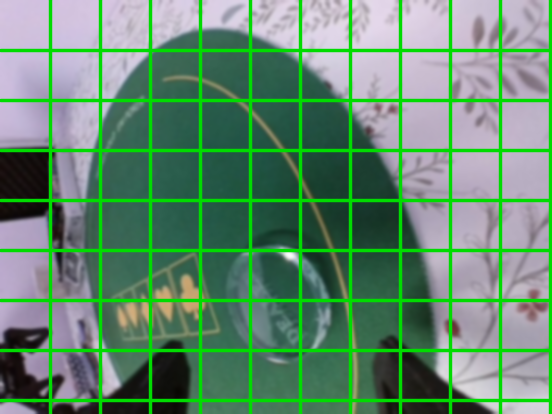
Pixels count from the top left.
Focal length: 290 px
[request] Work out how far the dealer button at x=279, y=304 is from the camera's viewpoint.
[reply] About 137 millimetres.
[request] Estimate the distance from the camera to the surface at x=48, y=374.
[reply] About 604 millimetres.
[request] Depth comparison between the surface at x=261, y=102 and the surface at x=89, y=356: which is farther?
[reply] The surface at x=89, y=356.
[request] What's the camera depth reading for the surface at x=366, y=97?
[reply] About 113 millimetres.
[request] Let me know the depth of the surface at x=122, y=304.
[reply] About 299 millimetres.
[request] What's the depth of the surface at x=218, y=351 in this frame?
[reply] About 180 millimetres.
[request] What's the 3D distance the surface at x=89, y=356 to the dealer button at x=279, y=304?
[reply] About 557 millimetres.
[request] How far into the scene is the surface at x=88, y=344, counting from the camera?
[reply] About 470 millimetres.
